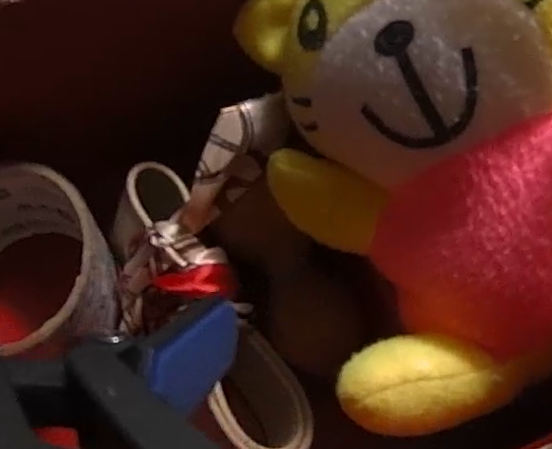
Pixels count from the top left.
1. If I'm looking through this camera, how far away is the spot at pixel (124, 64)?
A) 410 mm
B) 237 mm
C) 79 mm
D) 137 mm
B) 237 mm
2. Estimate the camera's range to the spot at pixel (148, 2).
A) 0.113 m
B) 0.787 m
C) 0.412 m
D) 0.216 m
D) 0.216 m
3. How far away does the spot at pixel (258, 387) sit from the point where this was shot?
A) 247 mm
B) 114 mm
A) 247 mm
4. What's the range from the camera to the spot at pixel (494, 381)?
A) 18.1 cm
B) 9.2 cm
A) 18.1 cm
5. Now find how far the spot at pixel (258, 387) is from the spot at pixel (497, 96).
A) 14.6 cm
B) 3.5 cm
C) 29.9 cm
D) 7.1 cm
A) 14.6 cm
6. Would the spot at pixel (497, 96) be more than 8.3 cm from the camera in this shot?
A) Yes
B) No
A) Yes
